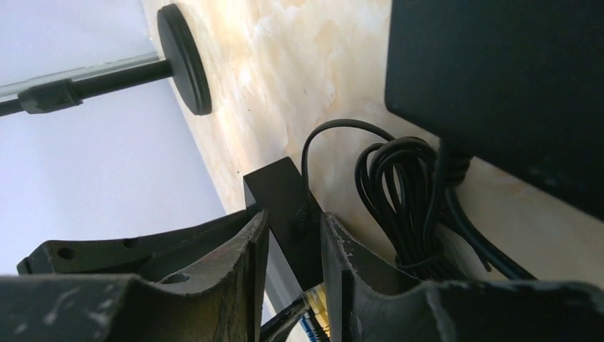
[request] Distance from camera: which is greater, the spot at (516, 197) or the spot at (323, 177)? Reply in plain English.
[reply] The spot at (323, 177).
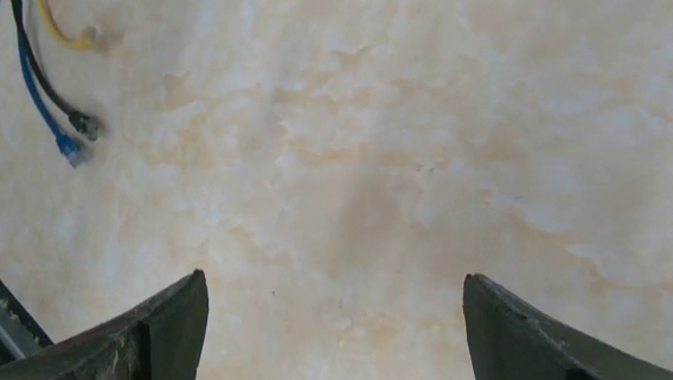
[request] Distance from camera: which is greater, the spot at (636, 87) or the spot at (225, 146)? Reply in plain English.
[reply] The spot at (225, 146).
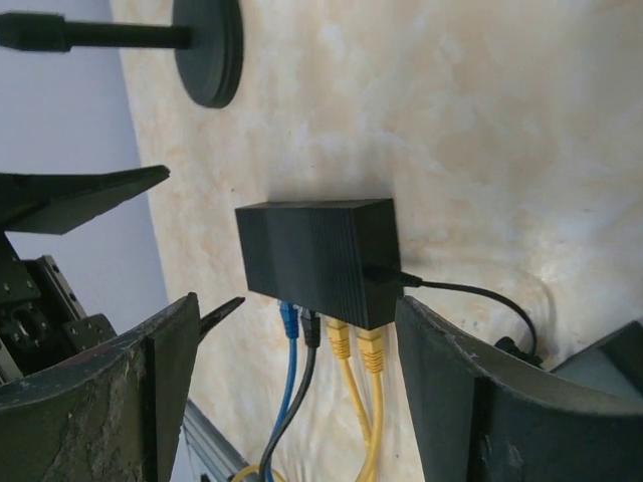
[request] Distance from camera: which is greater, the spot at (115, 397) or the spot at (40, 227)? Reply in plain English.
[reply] The spot at (40, 227).
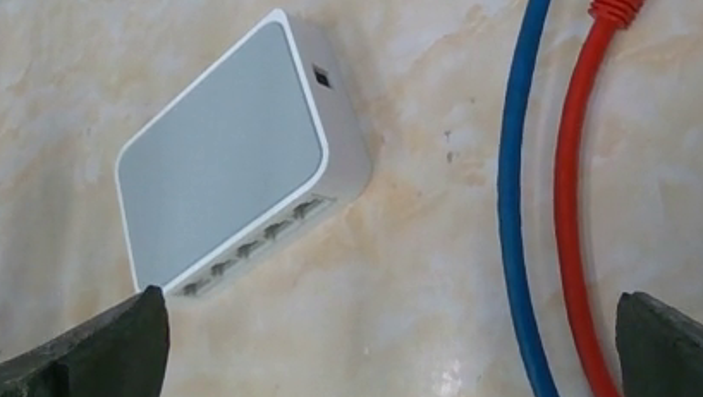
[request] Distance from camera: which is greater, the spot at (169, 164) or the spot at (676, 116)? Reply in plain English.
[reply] The spot at (169, 164).
